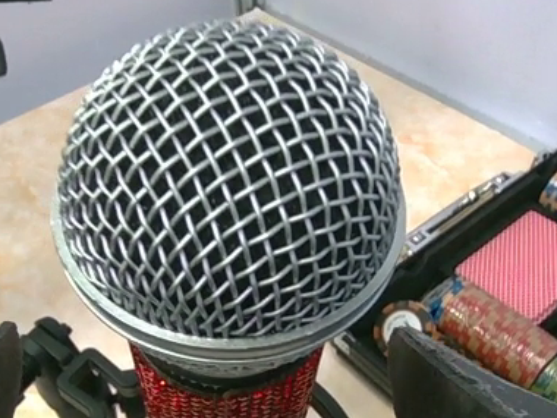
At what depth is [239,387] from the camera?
0.107 m

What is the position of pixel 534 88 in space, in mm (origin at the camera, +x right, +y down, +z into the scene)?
(228, -107, 600)

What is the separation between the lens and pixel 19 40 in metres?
0.701

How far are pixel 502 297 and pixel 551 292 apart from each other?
3.3 centimetres

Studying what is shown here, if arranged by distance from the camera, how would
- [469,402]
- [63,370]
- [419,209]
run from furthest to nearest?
1. [419,209]
2. [63,370]
3. [469,402]

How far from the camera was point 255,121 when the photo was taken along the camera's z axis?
8.3 centimetres

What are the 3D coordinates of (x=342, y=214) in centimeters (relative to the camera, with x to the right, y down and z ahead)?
(0.8, 0.1, 8.3)

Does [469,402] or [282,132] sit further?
[469,402]

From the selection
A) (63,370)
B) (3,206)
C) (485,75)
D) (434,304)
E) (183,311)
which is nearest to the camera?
(183,311)

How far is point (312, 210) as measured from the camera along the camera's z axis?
3.20 inches

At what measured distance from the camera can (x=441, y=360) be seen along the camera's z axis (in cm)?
12.1

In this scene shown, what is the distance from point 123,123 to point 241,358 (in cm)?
3.6

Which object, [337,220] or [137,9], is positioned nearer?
[337,220]

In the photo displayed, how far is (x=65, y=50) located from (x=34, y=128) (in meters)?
0.128

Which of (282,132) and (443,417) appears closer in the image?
(282,132)

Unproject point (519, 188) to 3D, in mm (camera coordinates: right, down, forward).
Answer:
(179, -14, 493)

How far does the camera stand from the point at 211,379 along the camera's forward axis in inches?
4.18

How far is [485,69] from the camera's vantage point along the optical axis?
63.3cm

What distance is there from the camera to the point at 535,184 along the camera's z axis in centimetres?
49.8

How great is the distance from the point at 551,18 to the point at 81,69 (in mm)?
512

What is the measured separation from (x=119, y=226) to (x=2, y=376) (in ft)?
0.222

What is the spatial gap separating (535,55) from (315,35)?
0.908ft

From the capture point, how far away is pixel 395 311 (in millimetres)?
427
